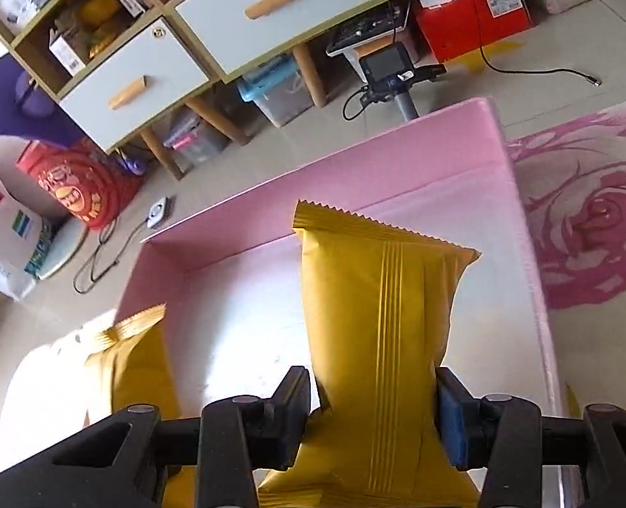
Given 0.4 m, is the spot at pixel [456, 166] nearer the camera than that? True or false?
true
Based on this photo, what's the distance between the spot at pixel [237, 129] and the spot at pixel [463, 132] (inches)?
38.9 in
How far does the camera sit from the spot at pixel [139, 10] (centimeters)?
97.8 cm
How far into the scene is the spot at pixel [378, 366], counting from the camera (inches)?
4.5 in
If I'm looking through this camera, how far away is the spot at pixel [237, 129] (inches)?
45.0 in
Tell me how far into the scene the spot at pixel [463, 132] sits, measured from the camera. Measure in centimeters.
22.1 cm
